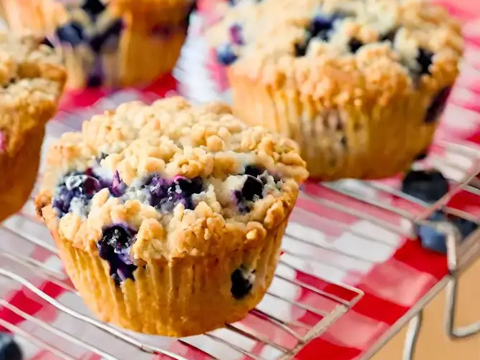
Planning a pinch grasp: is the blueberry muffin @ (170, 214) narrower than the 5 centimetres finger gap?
no
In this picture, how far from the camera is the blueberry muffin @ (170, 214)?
37.2 centimetres
